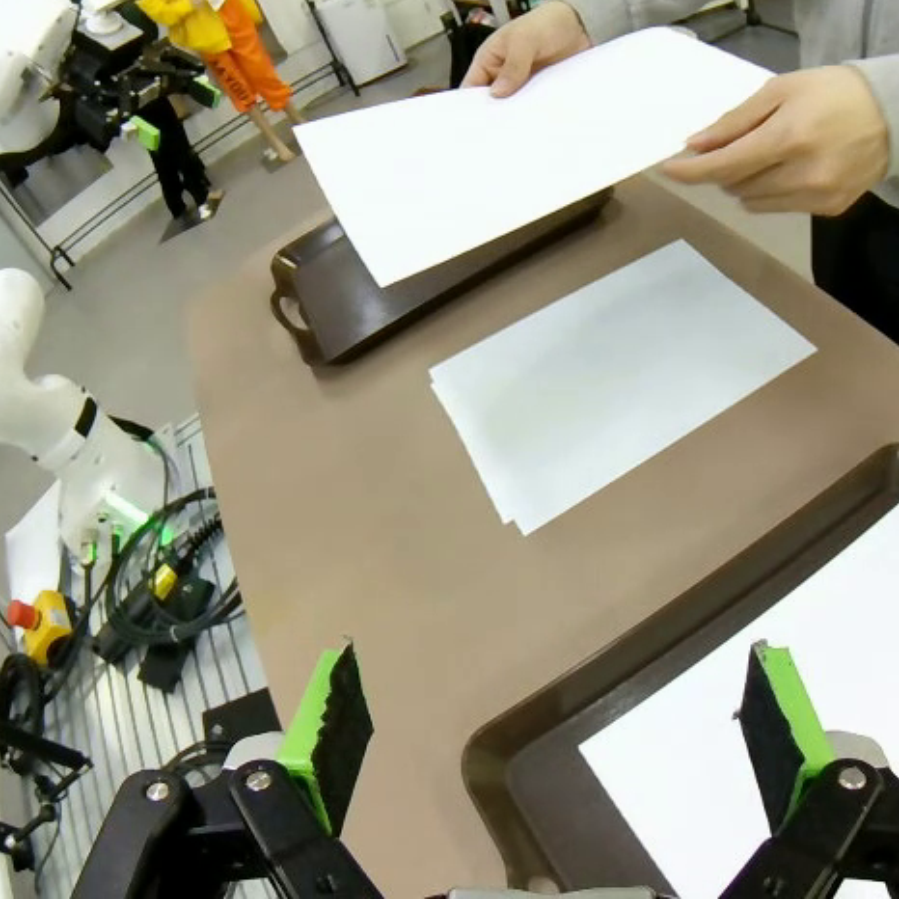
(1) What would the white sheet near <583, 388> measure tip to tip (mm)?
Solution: 296 mm
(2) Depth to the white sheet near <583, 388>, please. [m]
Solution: 0.612 m
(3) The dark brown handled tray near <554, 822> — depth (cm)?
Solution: 40.1 cm
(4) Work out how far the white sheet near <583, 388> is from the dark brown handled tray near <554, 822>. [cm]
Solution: 36.2 cm
